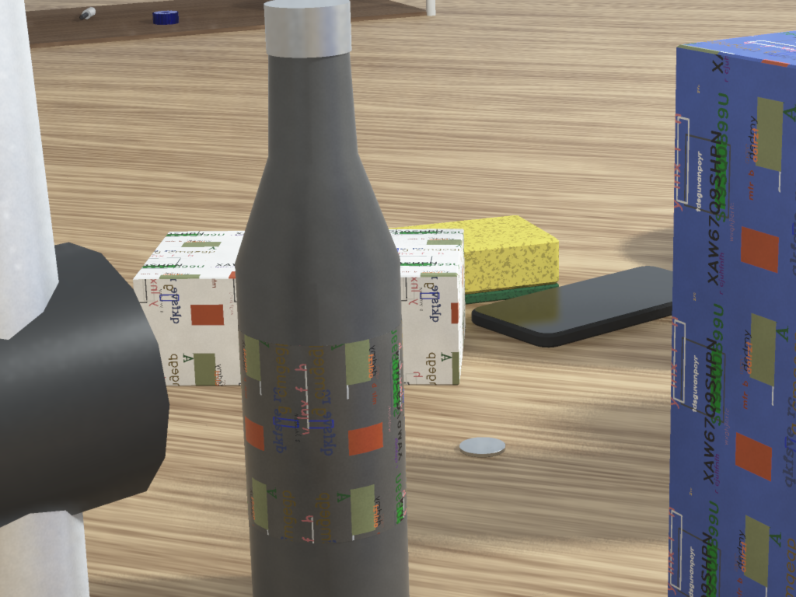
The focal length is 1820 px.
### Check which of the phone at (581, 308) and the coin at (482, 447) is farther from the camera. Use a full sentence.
When the phone at (581, 308) and the coin at (482, 447) are compared by camera distance, the farther is the phone.

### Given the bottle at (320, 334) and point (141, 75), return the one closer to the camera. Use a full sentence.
Of the bottle at (320, 334) and point (141, 75), nearest the camera position is the bottle at (320, 334).

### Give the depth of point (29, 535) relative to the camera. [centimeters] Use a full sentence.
The distance between the lens and point (29, 535) is 48.3 cm.

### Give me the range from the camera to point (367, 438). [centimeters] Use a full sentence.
From the viewpoint of this photo, point (367, 438) is 65.2 cm away.

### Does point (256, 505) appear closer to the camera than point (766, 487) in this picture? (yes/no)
no

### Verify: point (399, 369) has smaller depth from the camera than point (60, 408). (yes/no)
no

